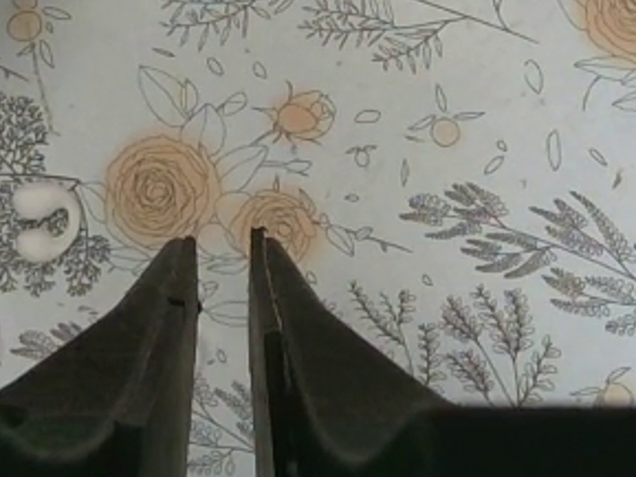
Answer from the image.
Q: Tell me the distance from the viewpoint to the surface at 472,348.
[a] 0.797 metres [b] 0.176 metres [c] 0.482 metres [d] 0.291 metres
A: [d]
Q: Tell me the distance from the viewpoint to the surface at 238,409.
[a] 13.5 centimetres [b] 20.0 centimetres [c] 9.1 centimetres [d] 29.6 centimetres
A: [d]
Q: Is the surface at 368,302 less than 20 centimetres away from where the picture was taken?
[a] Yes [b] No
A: [b]
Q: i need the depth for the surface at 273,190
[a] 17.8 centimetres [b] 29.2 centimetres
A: [b]
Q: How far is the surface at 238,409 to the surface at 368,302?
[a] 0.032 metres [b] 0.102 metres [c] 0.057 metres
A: [c]
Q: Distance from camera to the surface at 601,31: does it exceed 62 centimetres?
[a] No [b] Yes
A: [a]
